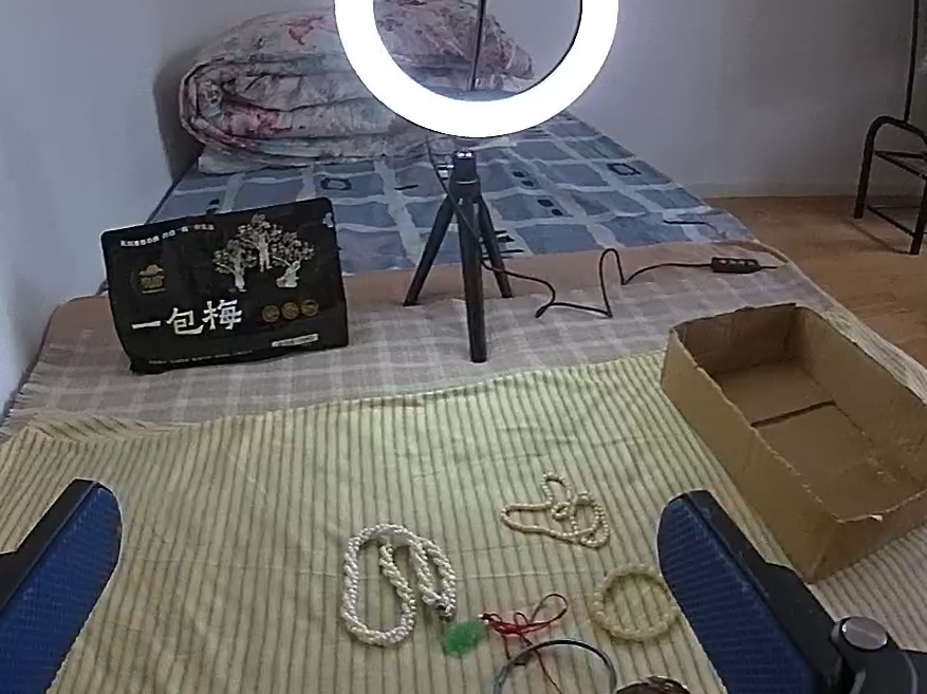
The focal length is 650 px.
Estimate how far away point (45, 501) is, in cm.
45.4
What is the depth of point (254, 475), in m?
0.49
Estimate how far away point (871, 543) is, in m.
0.33
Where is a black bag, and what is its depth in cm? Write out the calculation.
Position in the image: (242, 284)
Edges: (111, 305), (339, 271)
Span in the image = √((339 − 111)² + (305 − 271)²) = 231 px
True span ≈ 23.0 cm
Depth = focal length × true span ÷ span in the image = 650 × 23.0 ÷ 231 = 64.7 cm
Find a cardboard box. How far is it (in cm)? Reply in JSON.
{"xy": [823, 442], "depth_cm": 45.1}
